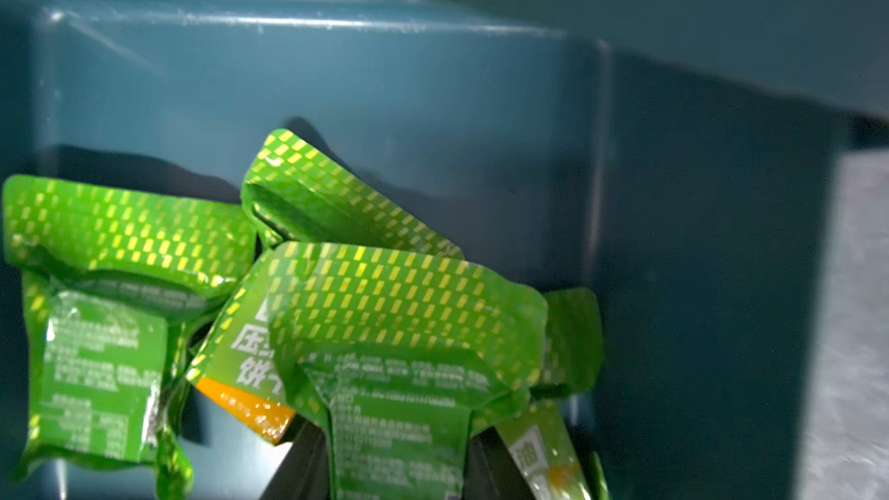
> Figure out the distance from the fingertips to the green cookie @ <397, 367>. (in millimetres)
32 millimetres in a straight line.
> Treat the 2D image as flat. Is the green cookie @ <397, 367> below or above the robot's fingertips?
In the 2D image, the green cookie @ <397, 367> is above the robot's fingertips.
